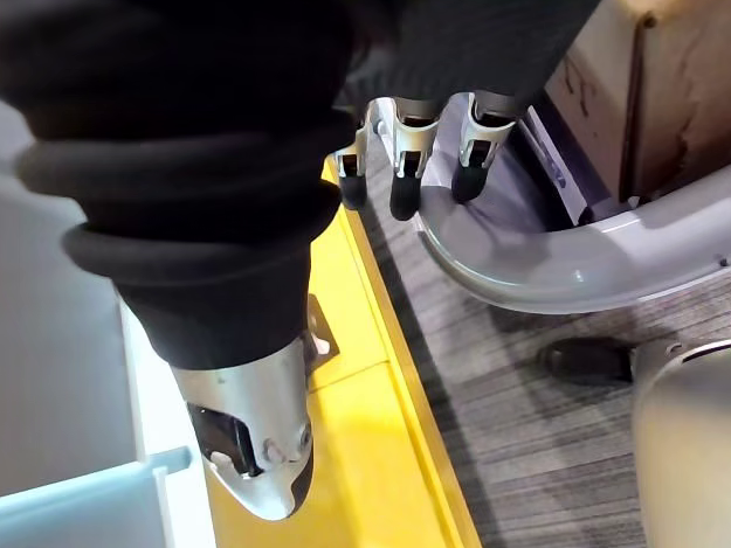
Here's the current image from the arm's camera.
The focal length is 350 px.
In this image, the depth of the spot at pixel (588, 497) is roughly 505 millimetres.
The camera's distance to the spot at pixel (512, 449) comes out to 565 millimetres.
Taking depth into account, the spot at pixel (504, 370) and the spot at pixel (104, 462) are 849 millimetres apart.
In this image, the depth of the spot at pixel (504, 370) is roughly 588 millimetres.
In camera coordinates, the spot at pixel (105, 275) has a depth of 47 millimetres.
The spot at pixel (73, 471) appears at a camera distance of 690 millimetres.
